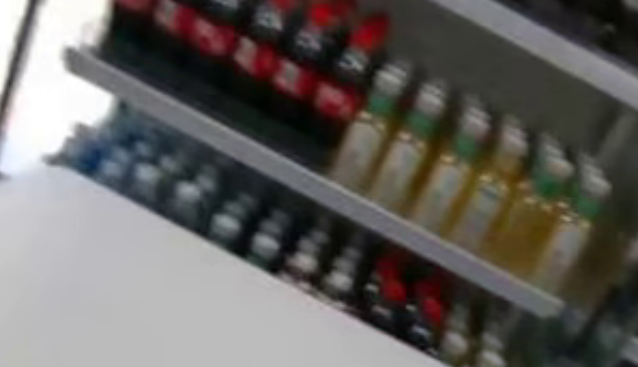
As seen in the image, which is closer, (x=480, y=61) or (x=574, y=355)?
(x=574, y=355)

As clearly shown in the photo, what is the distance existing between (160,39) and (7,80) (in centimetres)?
23.4

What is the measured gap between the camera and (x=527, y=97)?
135.4cm

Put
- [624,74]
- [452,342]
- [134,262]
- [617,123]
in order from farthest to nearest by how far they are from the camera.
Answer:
1. [617,123]
2. [452,342]
3. [624,74]
4. [134,262]

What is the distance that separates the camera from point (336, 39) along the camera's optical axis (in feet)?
3.680

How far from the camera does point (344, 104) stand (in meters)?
1.112

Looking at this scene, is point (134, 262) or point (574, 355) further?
point (574, 355)

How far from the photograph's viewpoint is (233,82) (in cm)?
114.8

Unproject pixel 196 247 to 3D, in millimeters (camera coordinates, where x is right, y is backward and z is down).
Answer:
(-102, -605, 55)

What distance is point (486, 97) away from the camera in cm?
136.0

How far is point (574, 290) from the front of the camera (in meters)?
1.084

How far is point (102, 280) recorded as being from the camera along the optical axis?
1.676ft

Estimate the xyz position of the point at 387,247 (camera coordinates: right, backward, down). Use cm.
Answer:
(12.7, -128.1, 11.8)

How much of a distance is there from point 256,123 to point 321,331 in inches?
24.86

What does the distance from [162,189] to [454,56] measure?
1.962ft

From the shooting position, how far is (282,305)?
1.909ft

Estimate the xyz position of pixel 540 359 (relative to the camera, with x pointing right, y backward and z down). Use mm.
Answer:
(354, -1093, 281)

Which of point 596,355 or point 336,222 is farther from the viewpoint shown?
point 336,222

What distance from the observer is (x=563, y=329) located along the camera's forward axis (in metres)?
1.065

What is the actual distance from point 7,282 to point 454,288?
0.971 metres

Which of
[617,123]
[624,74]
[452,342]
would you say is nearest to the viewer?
[624,74]

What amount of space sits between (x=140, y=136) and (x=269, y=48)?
14.61 inches

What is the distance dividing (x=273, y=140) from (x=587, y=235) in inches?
20.56
